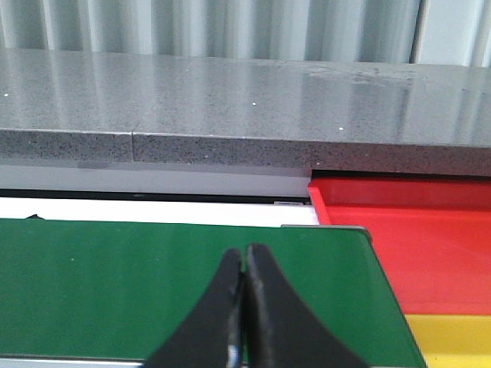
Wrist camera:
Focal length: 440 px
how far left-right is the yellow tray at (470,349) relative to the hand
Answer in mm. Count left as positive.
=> -171
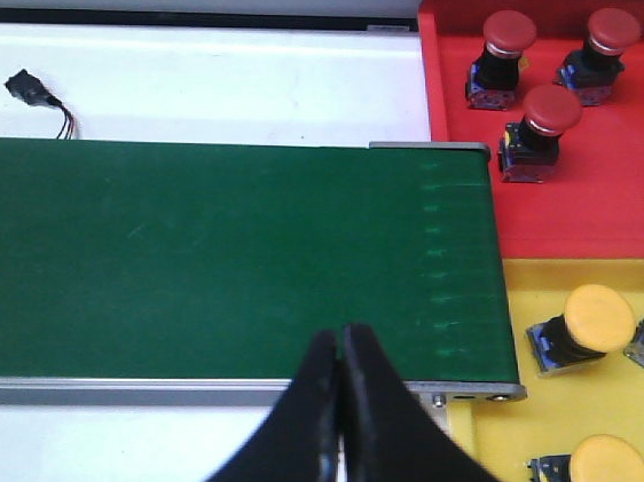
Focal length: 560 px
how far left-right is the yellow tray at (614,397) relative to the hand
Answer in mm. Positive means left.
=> -171
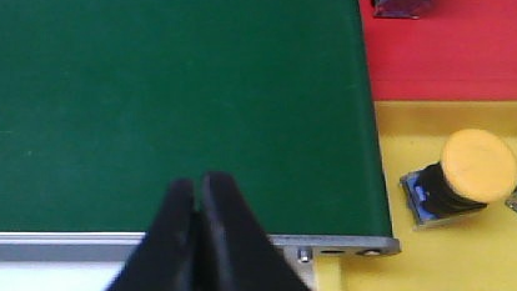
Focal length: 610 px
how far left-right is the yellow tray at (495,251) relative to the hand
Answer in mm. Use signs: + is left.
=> -169
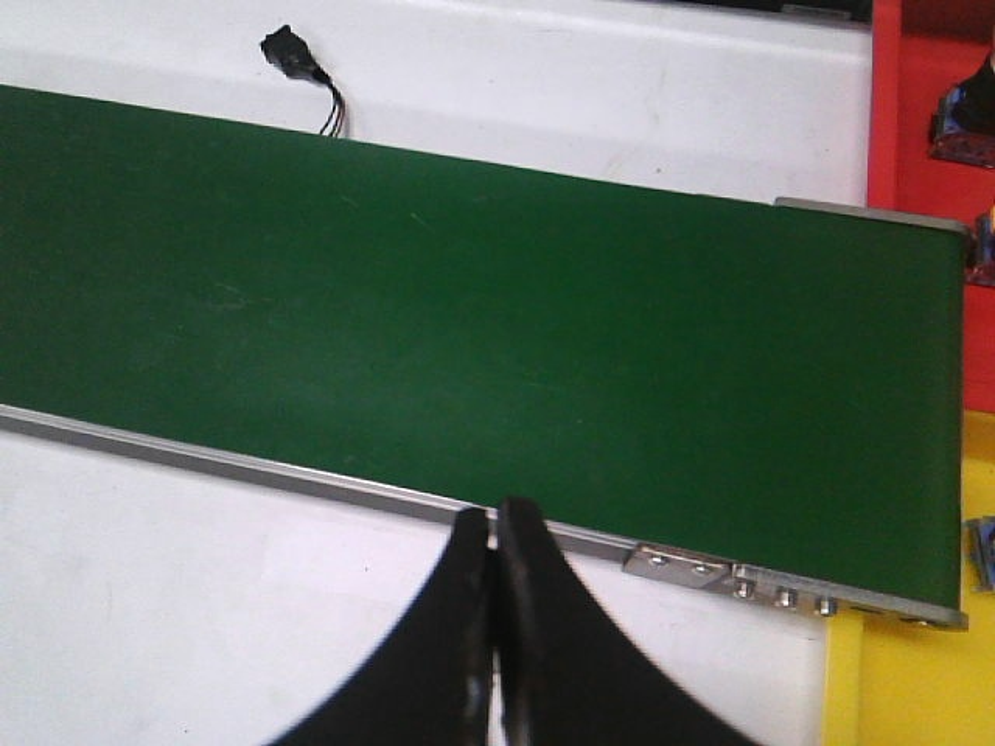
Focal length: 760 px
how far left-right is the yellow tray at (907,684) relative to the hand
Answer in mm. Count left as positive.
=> -166
